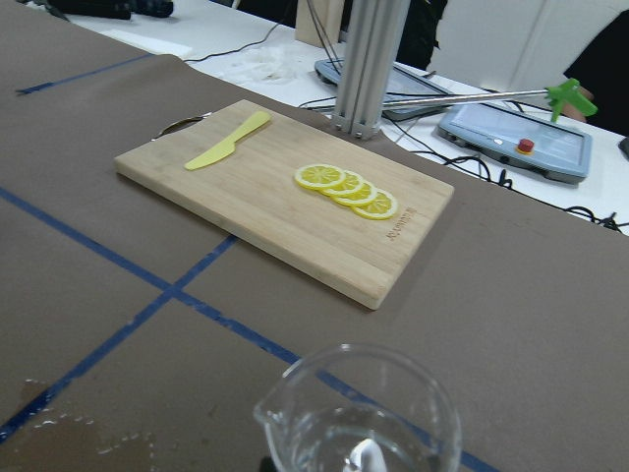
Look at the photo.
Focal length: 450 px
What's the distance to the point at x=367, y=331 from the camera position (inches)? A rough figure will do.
15 inches.
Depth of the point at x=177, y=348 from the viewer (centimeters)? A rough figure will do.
The camera is 35 centimeters from the point at x=177, y=348.
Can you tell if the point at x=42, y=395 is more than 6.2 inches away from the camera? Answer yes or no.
yes
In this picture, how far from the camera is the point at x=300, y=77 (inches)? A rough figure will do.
Estimated at 43 inches.
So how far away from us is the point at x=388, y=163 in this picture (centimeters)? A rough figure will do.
Looks like 59 centimeters.
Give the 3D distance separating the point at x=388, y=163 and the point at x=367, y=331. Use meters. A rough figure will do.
Approximately 0.27 meters.
